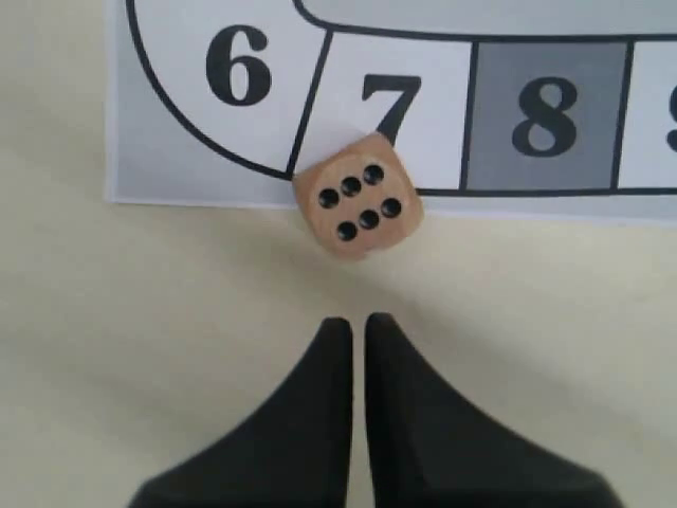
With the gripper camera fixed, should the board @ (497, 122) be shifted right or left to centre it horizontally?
Left.
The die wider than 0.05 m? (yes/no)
No.
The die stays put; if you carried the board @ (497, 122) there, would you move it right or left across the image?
Left.
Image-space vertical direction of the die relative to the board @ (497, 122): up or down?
Down.
